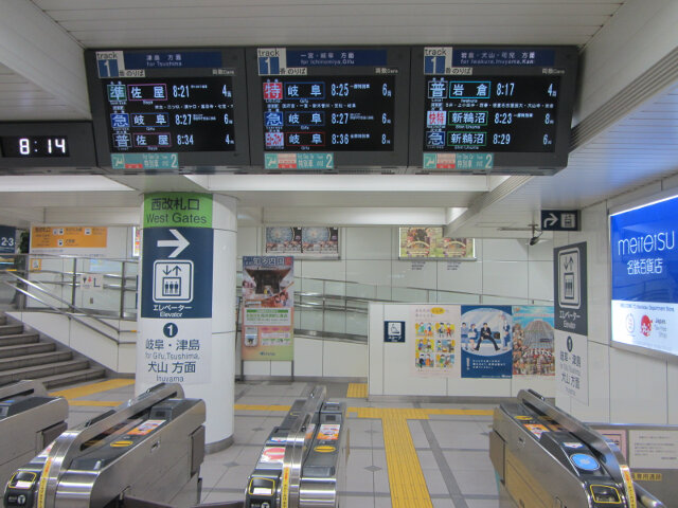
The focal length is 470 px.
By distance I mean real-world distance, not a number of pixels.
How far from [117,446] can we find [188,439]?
866 mm

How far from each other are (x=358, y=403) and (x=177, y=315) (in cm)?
372

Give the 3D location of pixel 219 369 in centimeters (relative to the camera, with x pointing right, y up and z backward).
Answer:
(-130, -126, -512)

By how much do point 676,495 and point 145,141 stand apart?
3.70 m

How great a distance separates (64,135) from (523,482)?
11.8 ft

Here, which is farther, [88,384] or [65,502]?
[88,384]

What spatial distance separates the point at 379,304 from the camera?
7902 millimetres

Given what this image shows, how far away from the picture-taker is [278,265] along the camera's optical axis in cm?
743

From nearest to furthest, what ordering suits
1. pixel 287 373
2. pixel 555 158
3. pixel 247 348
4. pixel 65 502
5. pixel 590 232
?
pixel 65 502, pixel 555 158, pixel 590 232, pixel 247 348, pixel 287 373

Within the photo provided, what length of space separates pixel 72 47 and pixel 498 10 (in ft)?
8.05

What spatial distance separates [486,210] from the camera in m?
5.20

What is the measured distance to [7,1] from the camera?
2291mm

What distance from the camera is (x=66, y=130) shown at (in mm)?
3070

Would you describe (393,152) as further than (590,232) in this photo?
No

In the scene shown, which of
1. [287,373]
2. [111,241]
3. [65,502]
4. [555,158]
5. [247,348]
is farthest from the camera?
[111,241]

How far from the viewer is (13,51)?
2322 mm

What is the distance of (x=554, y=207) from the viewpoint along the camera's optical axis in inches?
185

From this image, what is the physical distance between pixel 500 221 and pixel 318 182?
2555mm

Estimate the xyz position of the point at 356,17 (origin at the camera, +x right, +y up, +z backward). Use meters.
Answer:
(0.10, 1.29, -2.56)

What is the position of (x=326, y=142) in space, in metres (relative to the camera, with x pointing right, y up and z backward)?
(-0.08, 0.69, -2.92)

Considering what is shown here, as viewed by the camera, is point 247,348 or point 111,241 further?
point 111,241

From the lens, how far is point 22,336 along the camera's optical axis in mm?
8945

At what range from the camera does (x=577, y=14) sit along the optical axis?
2447mm
